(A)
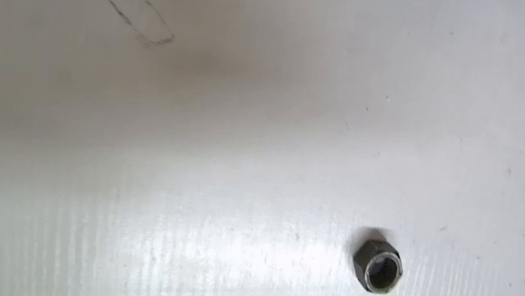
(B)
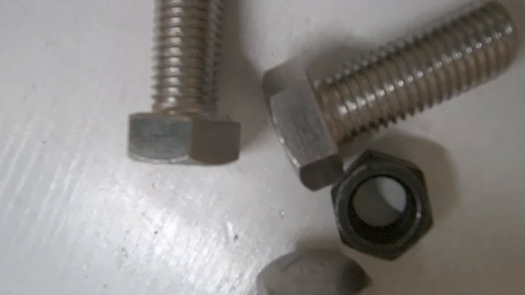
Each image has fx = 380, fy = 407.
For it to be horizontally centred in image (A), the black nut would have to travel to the left.
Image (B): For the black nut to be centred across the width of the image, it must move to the left.
